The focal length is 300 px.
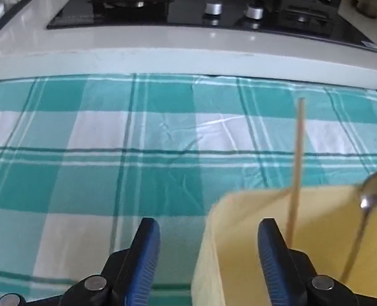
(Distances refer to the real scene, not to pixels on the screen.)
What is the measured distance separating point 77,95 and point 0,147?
5.77 inches

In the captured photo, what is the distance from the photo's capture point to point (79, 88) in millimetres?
449

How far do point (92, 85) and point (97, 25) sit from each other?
0.142 meters

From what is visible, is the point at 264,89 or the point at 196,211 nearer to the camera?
the point at 196,211

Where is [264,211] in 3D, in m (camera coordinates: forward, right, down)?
(0.194, 0.051, 0.040)

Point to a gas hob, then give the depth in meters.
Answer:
(209,1), 0.544 meters

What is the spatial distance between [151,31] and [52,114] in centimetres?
22.9

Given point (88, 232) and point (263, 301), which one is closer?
point (263, 301)

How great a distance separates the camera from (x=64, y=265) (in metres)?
0.260

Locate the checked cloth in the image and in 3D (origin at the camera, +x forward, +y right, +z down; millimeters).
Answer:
(75, 169), at (345, -139, 20)

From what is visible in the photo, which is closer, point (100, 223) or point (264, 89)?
point (100, 223)

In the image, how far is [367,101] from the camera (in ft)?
1.657

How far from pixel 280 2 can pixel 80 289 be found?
0.737 metres

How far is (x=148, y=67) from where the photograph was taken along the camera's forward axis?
475 millimetres

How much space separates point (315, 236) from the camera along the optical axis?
0.712 ft

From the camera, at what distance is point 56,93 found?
44.0 cm

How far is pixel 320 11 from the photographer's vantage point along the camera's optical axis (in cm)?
64.2

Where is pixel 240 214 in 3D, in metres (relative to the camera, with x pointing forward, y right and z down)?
(0.190, 0.034, 0.041)

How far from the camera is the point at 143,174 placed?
0.349 metres
